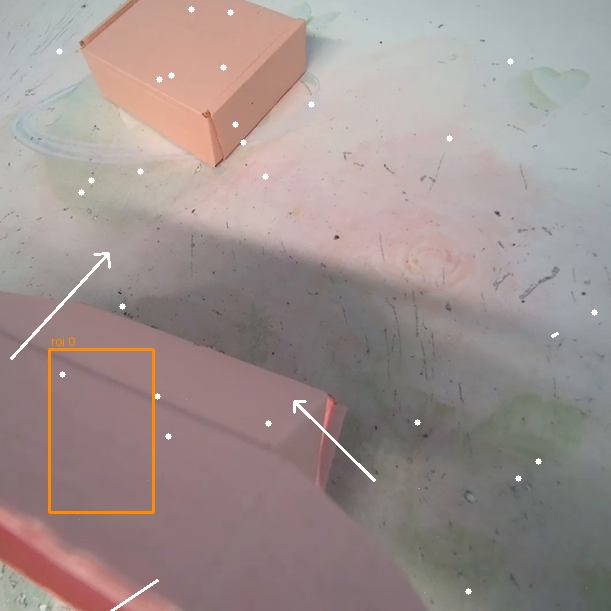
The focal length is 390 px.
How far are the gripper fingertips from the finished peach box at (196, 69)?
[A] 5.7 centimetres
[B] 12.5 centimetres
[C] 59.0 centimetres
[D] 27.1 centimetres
D
